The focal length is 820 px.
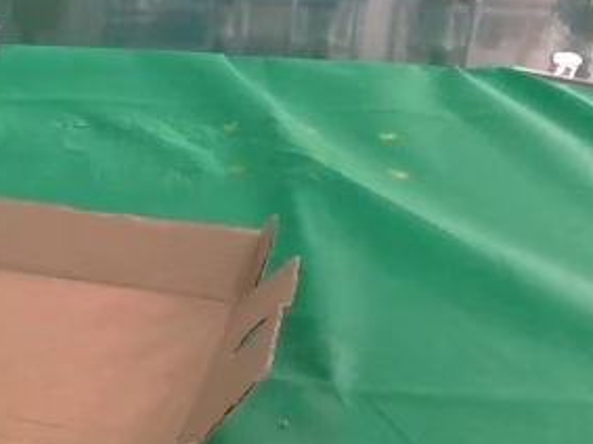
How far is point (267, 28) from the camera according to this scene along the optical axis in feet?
10.192

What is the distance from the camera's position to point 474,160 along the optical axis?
1.899ft

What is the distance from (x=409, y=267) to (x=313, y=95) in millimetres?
239

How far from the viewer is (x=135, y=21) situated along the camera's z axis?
3.092 metres

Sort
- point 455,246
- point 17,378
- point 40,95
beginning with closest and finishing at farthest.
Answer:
point 17,378 → point 455,246 → point 40,95

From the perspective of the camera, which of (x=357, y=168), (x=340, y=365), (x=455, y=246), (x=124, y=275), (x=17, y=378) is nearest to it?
(x=17, y=378)

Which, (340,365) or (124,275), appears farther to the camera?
(124,275)

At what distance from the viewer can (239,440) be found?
33.2 centimetres

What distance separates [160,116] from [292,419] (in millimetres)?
319

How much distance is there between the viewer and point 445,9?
133.89 inches

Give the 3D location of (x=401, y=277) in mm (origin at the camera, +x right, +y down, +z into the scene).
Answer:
(54, 30, 448)

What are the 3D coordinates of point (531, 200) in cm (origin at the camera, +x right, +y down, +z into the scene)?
(14.2, -1.3, 53.7)

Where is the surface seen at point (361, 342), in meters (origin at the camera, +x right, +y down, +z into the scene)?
(0.029, 0.057, 0.396)

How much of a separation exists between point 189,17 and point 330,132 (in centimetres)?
268.2

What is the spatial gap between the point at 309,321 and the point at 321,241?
0.243 feet

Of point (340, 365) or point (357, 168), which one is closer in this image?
point (340, 365)

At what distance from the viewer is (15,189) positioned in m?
0.493

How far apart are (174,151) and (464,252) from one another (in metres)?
0.201

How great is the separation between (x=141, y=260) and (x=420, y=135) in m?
0.263

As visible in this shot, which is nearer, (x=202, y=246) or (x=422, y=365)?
(x=422, y=365)

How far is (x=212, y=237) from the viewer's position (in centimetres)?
43.0

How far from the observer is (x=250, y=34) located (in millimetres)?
3036

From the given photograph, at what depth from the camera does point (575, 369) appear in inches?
15.51
